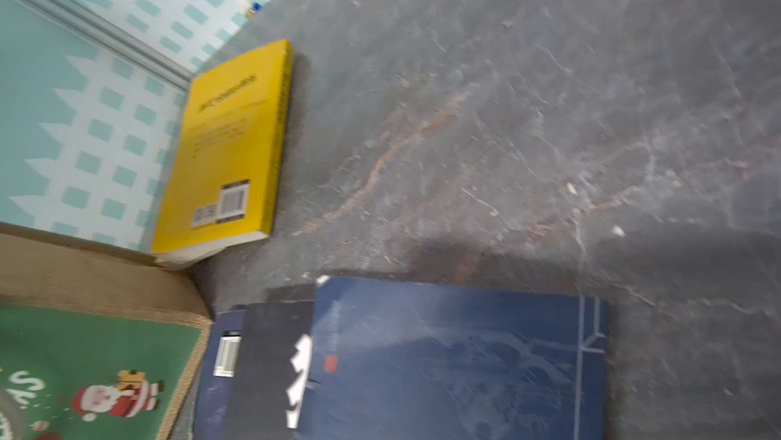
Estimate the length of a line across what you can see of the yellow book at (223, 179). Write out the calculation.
Real span ≈ 21.4 cm
Opposite edges: (207, 256), (251, 50)
Span in pixels = √((251 - 207)² + (256 - 50)²) = 211 px
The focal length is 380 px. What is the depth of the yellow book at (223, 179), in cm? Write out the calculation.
Distance = focal length × real span / span in pixels = 380 × 21.4 / 211 = 38.5 cm
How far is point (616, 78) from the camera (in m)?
0.17
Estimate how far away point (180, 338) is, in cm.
36.3
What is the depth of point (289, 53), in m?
0.40
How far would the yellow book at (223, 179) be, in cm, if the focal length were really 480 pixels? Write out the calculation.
Distance = focal length × real span / span in pixels = 480 × 21.4 / 211 = 48.7 cm
